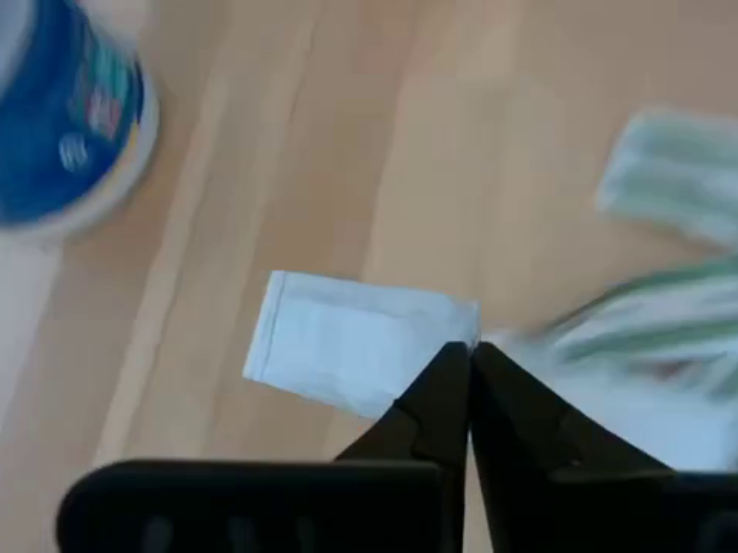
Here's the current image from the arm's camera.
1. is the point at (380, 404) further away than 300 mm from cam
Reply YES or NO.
NO
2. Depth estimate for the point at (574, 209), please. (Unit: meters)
0.186 m
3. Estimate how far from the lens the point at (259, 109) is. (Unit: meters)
0.228 m
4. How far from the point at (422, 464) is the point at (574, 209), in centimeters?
17.1 cm
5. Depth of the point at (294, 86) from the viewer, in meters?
0.227 m
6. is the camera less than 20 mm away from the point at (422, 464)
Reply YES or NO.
NO
